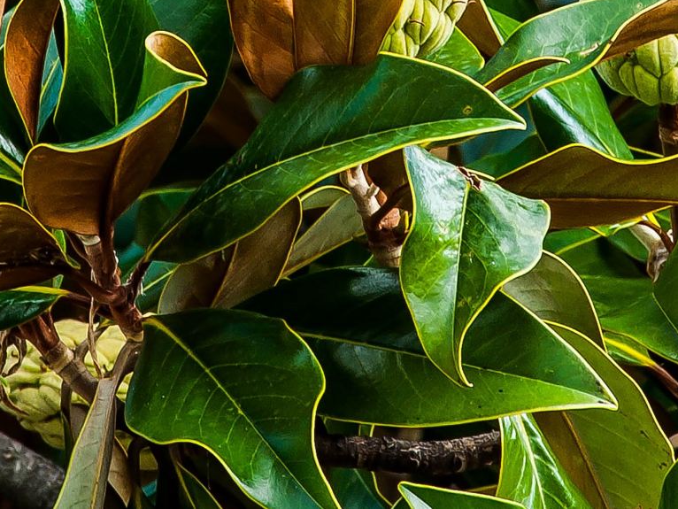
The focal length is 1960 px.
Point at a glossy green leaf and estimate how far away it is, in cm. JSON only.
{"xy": [327, 142], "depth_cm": 67.7}
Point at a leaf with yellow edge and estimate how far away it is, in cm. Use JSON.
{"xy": [645, 187], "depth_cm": 71.2}
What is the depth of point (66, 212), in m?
0.713
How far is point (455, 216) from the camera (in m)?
0.658
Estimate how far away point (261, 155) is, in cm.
70.5
